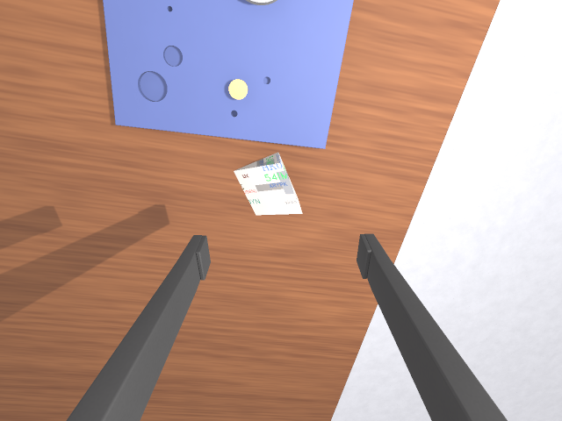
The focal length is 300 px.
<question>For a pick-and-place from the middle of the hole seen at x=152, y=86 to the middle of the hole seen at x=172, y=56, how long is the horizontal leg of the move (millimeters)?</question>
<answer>34</answer>
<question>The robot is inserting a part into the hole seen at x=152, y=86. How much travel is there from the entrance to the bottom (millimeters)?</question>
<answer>6</answer>
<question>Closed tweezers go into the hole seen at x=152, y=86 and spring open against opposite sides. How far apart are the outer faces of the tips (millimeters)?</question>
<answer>27</answer>
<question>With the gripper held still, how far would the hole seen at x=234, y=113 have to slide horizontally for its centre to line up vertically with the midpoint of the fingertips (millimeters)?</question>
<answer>55</answer>
